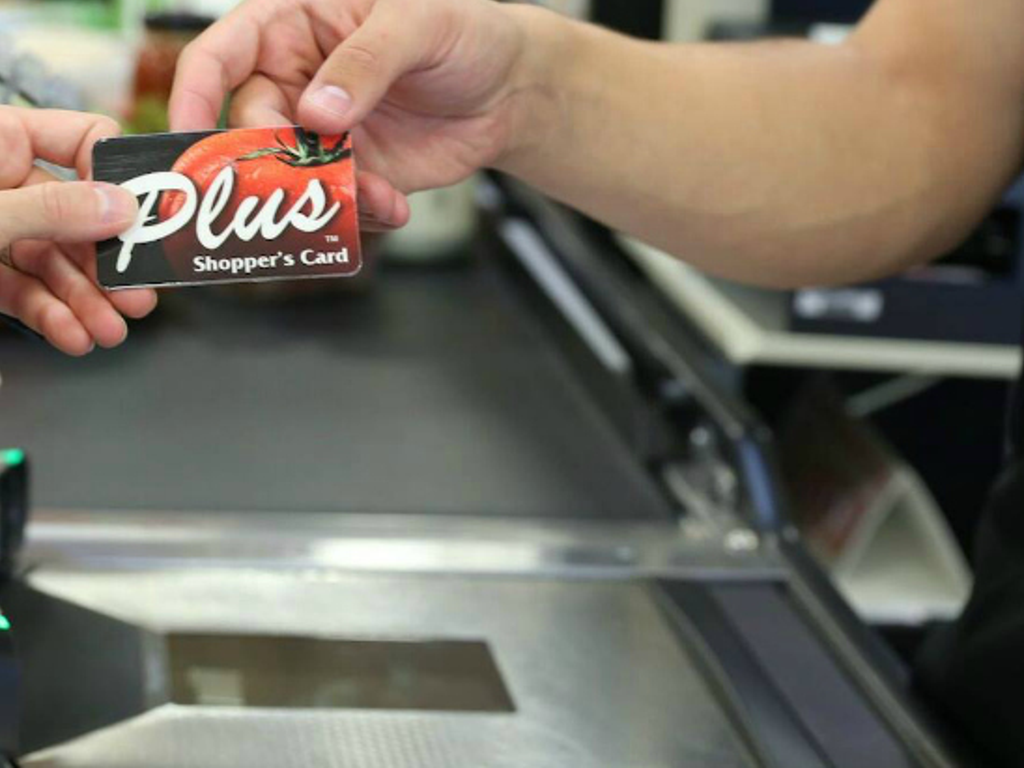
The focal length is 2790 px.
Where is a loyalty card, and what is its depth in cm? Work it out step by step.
Pixel: (232, 208)
Edges: (101, 241), (357, 200)
Size in the image = sqrt((357 - 101)^2 + (241 - 200)^2) = 259 px
True size: about 9.0 cm
Distance = focal length * true size / size in the image = 2790 * 9.0 / 259 = 96.9 cm
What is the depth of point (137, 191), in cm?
96.9
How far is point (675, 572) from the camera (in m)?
1.32
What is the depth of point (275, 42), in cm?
112.8
